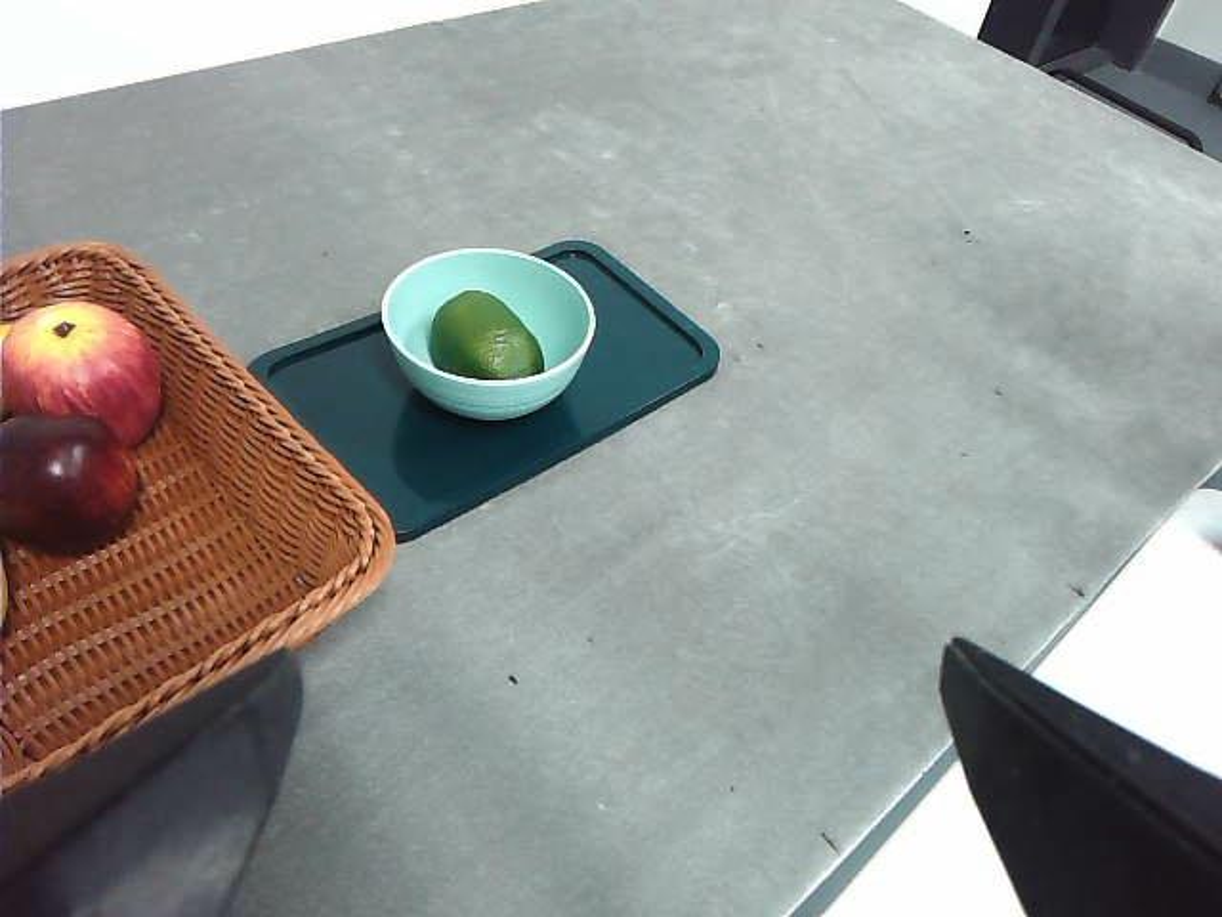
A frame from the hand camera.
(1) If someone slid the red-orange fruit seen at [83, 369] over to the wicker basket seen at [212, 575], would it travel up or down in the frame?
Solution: Down.
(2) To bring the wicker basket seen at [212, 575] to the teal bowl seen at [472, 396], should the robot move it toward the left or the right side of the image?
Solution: Right.
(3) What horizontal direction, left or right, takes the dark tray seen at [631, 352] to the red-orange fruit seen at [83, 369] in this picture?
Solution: Left.
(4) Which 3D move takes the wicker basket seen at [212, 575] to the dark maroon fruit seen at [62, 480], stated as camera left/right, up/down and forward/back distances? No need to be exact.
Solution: Left by 5 centimetres, up by 5 centimetres, back by 4 centimetres.
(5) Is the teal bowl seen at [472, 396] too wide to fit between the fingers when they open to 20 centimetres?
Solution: No.
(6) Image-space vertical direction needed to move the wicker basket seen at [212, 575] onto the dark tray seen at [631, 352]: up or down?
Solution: Up.
